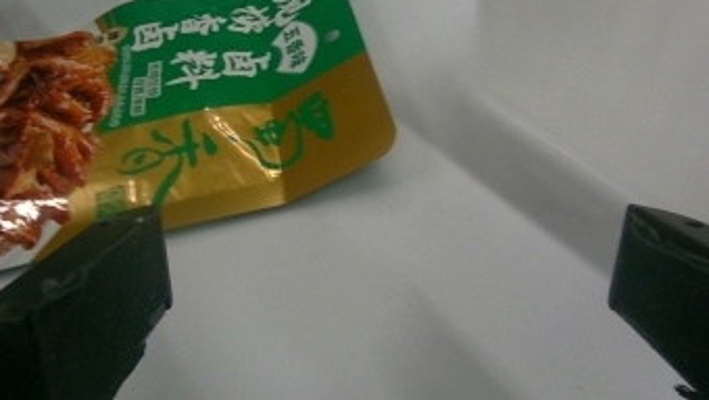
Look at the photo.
Going straight from the pouch @ column 167, row 121 to pixel column 113, row 136 covers 2.5 cm.
Seen from the camera, pixel column 320, row 132 lies at a depth of 19.2 cm.
The camera's distance to pixel column 201, row 42 comes out to 23.6 cm.
